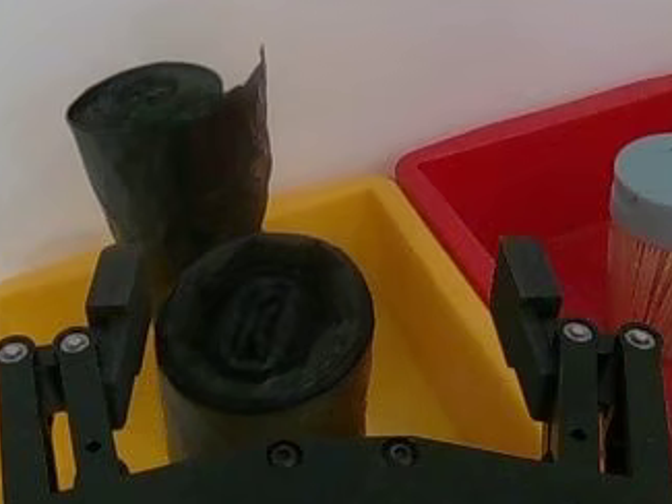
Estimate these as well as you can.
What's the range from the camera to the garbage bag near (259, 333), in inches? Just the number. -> 6.2
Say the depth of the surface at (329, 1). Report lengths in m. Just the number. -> 0.343
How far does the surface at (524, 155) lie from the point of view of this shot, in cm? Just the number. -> 39.1
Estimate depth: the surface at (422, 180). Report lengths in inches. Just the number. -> 14.2
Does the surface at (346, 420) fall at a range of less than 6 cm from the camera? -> nope
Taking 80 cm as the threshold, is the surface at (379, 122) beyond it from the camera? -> nope
